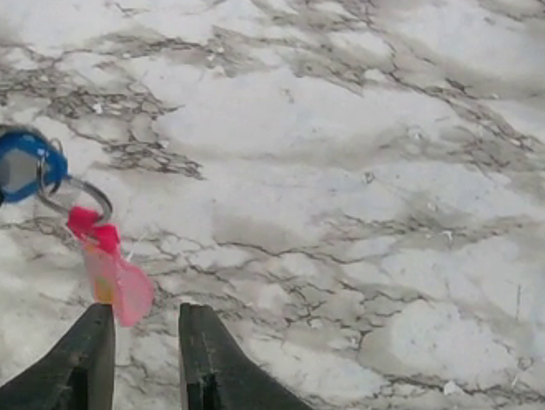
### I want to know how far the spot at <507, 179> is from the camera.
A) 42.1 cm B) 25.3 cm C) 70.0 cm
A)

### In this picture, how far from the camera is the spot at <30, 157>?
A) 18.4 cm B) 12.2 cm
A)

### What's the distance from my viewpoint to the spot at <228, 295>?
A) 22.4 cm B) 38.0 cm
B)

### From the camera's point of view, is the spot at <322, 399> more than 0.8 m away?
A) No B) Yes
A)

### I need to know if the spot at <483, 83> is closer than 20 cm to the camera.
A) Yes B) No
B)

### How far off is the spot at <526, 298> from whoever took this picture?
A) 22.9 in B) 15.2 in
B)

